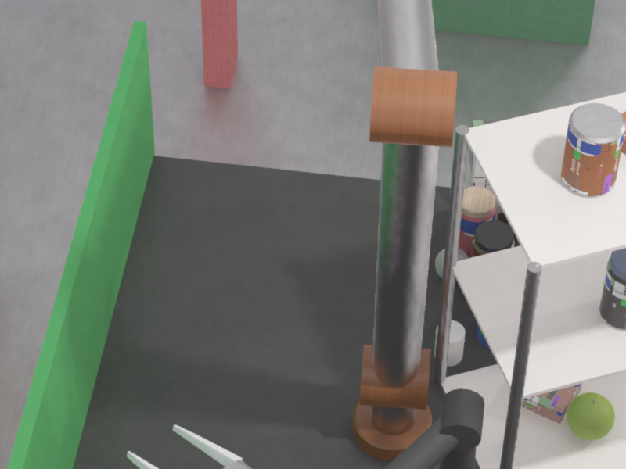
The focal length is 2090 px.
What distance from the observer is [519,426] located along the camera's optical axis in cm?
322.2

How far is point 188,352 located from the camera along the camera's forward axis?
10.891 feet

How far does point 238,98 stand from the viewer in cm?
493.6

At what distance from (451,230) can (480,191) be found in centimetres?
38.7

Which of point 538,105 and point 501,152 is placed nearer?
point 501,152

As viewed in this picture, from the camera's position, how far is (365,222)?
350.8 centimetres

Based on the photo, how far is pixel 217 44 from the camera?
485.0cm

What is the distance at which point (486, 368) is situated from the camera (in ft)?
10.81

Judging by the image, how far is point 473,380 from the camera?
10.762ft

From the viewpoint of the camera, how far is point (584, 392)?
3.27 m

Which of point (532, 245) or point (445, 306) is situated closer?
point (532, 245)

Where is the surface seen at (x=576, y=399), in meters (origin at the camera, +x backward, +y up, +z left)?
(-3.186, -0.251, -0.401)

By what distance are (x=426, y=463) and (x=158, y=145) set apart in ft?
7.09

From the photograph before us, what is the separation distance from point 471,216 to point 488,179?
55.9 centimetres

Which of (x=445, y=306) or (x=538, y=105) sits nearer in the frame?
(x=445, y=306)

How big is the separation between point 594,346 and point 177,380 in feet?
2.27

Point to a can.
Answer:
(592, 149)

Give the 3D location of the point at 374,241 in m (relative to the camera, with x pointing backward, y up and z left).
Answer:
(-3.479, -0.012, -0.102)
